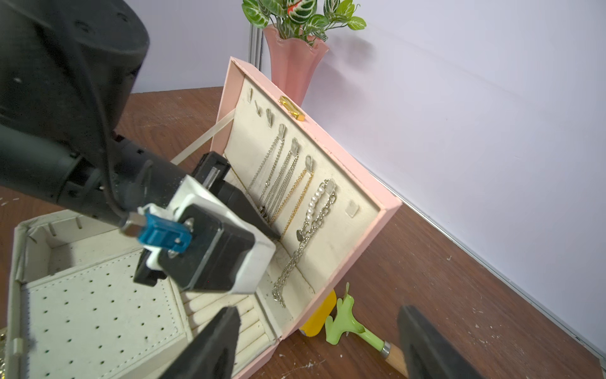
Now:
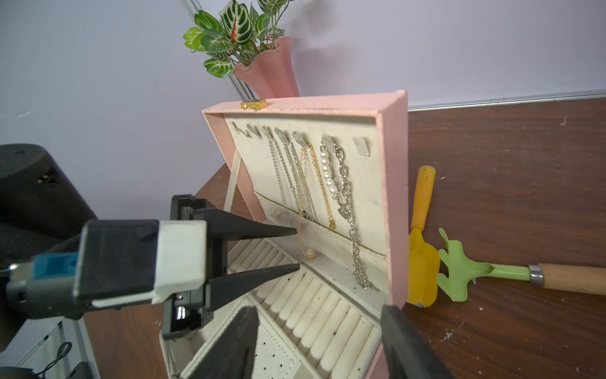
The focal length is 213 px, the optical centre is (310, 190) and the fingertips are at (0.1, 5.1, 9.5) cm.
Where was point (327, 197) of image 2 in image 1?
[295, 215]
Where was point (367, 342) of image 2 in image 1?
[254, 344]
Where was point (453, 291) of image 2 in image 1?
[330, 333]
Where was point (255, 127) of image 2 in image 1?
[272, 115]
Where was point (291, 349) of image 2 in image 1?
[182, 318]
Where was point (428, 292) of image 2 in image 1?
[314, 326]
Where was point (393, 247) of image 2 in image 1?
[325, 289]
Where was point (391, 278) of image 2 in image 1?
[307, 309]
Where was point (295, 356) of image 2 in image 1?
[183, 326]
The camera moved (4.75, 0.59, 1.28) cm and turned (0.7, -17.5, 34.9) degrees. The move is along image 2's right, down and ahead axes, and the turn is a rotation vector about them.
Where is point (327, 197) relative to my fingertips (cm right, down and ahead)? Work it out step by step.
Same point in image 1: (295, 215)
Lens distortion: small
Without the rotation = (295, 215) rotated by (-0.7, 17.5, -34.9) degrees = (376, 203)
Disparity in x = 376 - 327 = 49 px
Pixels from centre = 376 - 310 = 66 px
Depth = (focal length · move right - pixels from centre · move ahead) / disparity = (213 · 4.75 - 66 · 1.28) / 49 = (1011.75 - 84.48) / 49 = 927.27 / 49 = 18.9 cm
Right of the camera = (x - centre x) · depth / focal length = (327 - 310) · 18.9 / 213 = 1.5 cm
Down from the camera = (y - centre y) · depth / focal length = (197 - 190) · 18.9 / 213 = 0.6 cm
From the fingertips = (right, down, depth) - fingertips = (1.5, 0.6, 18.9) - (0.1, 5.1, 9.5) = (1.4, -4.5, 9.4) cm
Between the fingers? no
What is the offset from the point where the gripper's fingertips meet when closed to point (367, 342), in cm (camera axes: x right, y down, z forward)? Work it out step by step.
Same point in image 1: (254, 344)
Lens distortion: small, but non-square pixels can throw off triangulation
Estimated depth ≈ 19.0 cm
Right of the camera ≈ 5.1 cm
Down from the camera ≈ 12.7 cm
From the fingertips = (right, down, depth) - fingertips = (5.1, 12.7, 19.0) - (0.1, 5.1, 9.5) = (5.0, 7.6, 9.5) cm
Between the fingers? no
